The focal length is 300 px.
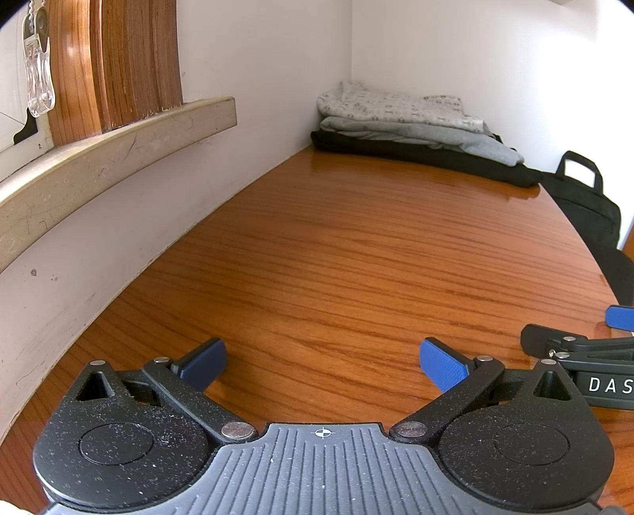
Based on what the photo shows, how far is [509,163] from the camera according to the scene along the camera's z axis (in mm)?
399

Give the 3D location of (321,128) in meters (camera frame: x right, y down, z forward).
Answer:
(-0.004, -0.249, 0.483)

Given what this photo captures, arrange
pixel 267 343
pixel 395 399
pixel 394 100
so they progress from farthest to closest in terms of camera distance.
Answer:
pixel 394 100, pixel 267 343, pixel 395 399

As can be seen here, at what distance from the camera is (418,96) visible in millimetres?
622

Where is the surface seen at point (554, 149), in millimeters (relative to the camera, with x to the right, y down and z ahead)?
(622, -330, 573)

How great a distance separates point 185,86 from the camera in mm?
196

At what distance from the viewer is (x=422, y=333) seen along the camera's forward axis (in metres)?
0.174

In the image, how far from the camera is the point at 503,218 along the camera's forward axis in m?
0.302

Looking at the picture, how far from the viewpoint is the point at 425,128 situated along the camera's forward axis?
435mm

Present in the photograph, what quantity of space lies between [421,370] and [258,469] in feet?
0.408

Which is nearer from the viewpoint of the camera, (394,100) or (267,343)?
(267,343)

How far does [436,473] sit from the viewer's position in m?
0.047

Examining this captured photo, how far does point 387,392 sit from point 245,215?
0.707ft

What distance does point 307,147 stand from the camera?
469 millimetres

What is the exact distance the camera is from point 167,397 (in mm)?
74

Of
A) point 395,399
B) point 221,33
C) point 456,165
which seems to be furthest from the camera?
point 456,165

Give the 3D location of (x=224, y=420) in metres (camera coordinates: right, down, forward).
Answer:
(-0.026, 0.039, 0.067)

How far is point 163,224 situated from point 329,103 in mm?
393

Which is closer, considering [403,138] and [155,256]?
[155,256]

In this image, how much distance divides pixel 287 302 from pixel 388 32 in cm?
71.2

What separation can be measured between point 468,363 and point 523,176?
43.8cm

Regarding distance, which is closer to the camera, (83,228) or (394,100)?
(83,228)

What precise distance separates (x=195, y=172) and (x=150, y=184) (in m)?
0.055
